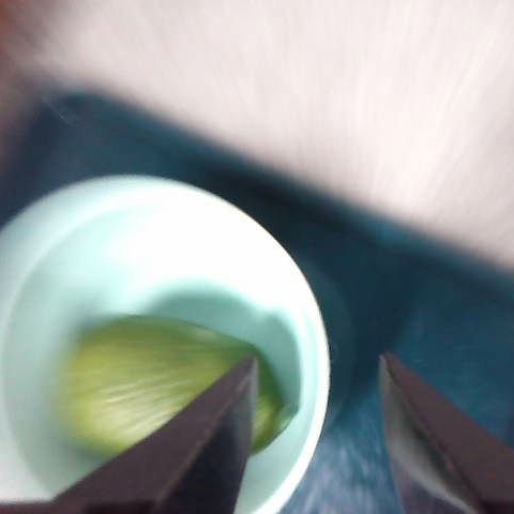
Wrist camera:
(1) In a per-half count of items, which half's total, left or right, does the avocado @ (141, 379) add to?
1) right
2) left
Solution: 2
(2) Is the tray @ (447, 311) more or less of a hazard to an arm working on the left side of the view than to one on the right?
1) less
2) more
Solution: 1
